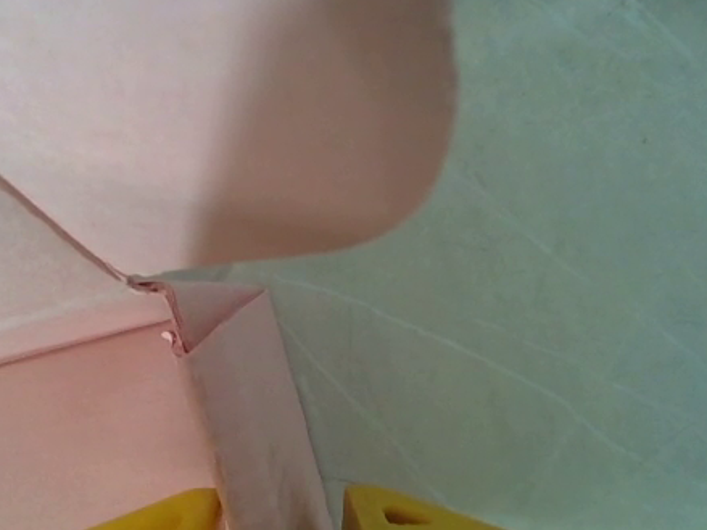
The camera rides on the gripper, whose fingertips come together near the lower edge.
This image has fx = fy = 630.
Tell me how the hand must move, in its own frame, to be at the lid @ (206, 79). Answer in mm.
left: 13mm, up: 57mm, forward: 40mm
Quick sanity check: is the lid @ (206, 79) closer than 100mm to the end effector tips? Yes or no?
yes
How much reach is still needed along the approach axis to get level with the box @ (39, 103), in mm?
roughly 45mm
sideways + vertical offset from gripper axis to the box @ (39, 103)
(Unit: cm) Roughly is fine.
left: 4cm, up: 5cm
